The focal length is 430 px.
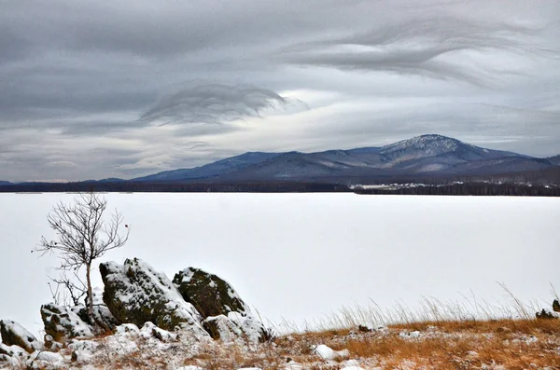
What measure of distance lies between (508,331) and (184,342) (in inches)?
310

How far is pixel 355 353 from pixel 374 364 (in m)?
1.06

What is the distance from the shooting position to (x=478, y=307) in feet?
78.7

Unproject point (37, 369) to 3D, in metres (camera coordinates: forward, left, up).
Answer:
(7.96, 4.46, -3.40)

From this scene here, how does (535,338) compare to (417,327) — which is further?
(417,327)

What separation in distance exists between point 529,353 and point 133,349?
24.6 ft

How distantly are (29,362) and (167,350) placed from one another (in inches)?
104

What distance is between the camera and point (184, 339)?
32.3ft

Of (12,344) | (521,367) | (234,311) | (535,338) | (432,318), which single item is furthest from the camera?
(432,318)

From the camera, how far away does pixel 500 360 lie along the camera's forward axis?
685 centimetres

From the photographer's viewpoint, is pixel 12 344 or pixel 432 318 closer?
pixel 12 344

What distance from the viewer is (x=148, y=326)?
10.2 meters

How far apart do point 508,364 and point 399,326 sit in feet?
26.5

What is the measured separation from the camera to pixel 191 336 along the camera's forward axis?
1020cm

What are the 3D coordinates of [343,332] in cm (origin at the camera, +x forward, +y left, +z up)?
(1384, -202, -472)

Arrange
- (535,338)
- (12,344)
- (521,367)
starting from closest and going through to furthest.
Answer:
1. (521,367)
2. (535,338)
3. (12,344)

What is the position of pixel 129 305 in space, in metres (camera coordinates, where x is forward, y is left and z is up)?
(12.62, 4.40, -3.51)

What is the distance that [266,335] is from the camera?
1155cm

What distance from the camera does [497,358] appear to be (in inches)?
275

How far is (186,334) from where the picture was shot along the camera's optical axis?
1042 centimetres

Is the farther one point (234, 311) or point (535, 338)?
point (234, 311)

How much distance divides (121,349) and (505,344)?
7.79 metres

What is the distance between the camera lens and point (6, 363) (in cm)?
864
